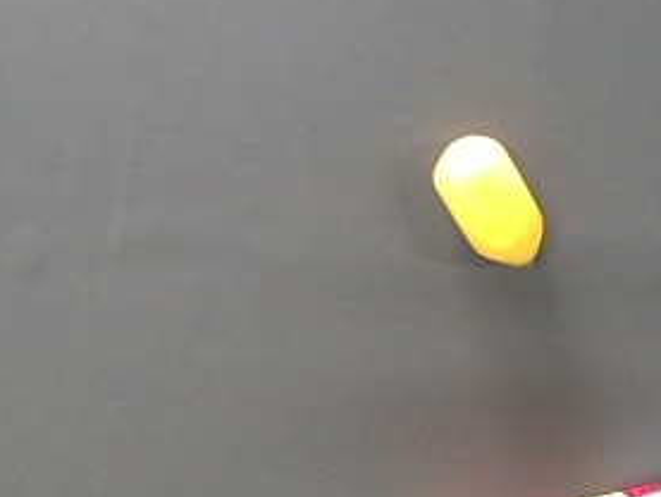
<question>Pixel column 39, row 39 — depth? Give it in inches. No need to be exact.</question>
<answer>22 inches, roughly.</answer>
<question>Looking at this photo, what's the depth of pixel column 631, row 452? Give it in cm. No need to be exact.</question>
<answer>Looks like 61 centimetres.</answer>
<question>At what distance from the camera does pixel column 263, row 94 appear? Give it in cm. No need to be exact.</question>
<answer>Maybe 57 centimetres.</answer>
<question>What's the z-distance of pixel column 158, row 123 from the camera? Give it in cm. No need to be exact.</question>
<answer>About 57 centimetres from the camera.</answer>
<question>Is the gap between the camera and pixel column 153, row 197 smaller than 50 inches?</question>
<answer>Yep</answer>
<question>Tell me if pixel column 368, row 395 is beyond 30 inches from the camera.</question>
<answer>Nope</answer>
